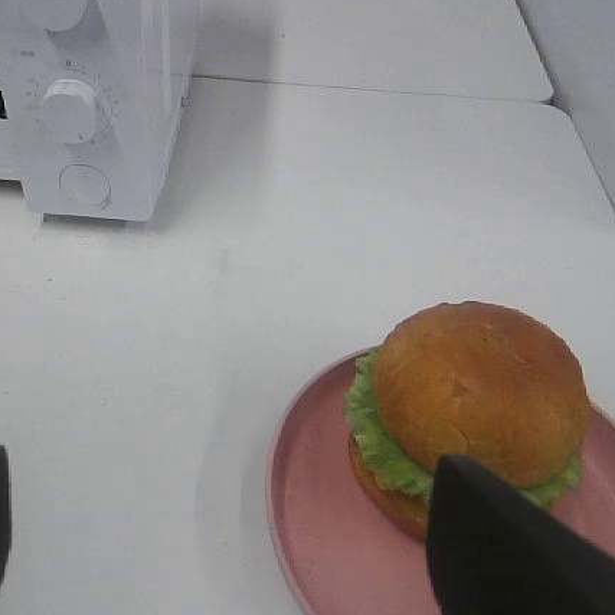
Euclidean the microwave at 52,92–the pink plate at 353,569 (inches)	12.4
